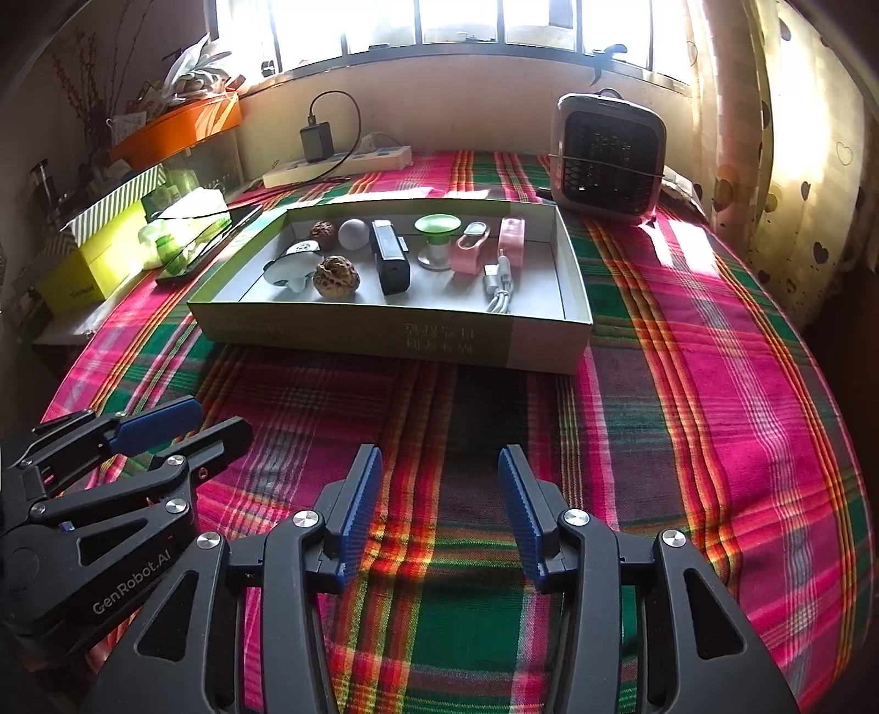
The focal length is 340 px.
Find the true width of the brown walnut @ [335, 278]. Measure in cm.
Maybe 2.9 centimeters.

I'd like to know which is nearer the camera: the brown walnut @ [335, 278] or the shallow green-rimmed cardboard tray @ [385, 330].
The shallow green-rimmed cardboard tray is nearer the lens.

